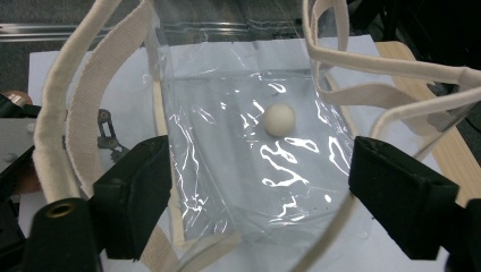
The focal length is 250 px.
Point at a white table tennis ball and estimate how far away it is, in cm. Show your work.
Pixel: (279, 115)
Edge pixels: (279, 103), (279, 136)
Apparent size = 136 - 103 = 33 px
Actual size: about 4.5 cm
Distance = focal length * actual size / apparent size = 250 * 4.5 / 33 = 34.1 cm
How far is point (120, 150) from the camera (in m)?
0.210
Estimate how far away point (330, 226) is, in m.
0.098
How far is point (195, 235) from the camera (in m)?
0.254
